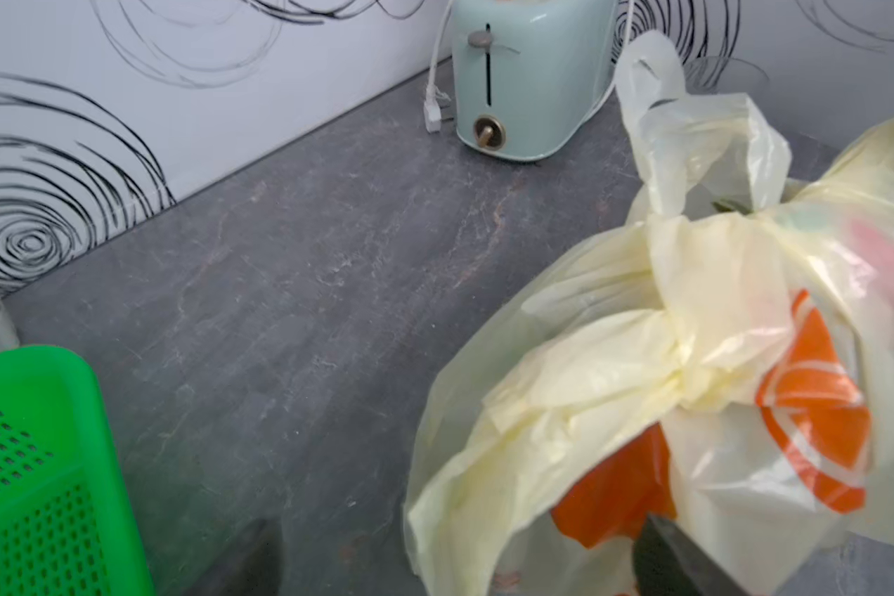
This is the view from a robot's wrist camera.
The knot at (693, 374): nearer than 8.7 centimeters to the end effector's fingertips? Yes or no? yes
